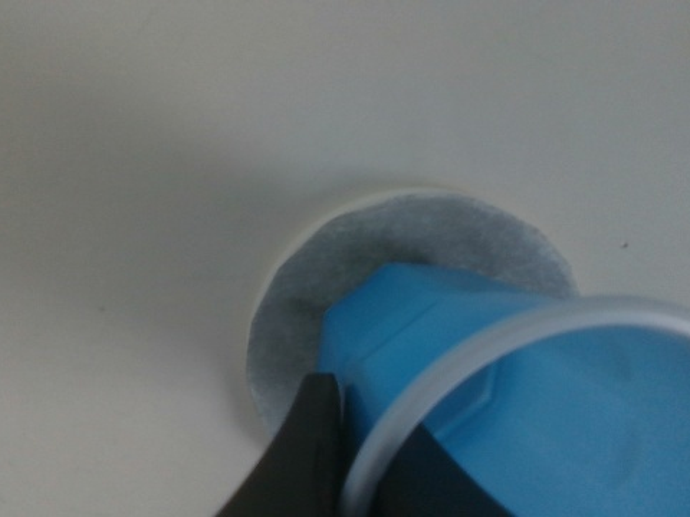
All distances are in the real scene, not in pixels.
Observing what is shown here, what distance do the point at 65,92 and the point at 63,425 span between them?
82 millimetres

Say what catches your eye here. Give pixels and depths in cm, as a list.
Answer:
- cup mat [431,252]: 16.4 cm

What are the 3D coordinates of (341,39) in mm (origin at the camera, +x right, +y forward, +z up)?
(-1, 150, 51)

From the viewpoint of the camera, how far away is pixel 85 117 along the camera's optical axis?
14.7 cm

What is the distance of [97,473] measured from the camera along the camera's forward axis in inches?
6.68

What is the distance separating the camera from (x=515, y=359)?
174mm

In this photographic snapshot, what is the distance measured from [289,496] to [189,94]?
10.1 cm

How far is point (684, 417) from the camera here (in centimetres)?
17.9

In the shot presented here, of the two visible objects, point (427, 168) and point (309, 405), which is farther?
point (427, 168)

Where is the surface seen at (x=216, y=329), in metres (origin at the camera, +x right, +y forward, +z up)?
(-0.032, 0.163, -0.018)

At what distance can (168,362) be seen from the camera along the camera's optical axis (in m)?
0.16

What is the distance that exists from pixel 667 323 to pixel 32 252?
16.7 centimetres

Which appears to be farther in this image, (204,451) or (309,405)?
(204,451)

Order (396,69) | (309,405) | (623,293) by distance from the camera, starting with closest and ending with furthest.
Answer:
(309,405) < (396,69) < (623,293)

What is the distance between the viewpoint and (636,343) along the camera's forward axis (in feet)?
0.59

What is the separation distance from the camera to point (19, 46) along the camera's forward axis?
142 mm

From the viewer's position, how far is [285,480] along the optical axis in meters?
0.08

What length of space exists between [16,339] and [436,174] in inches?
4.33
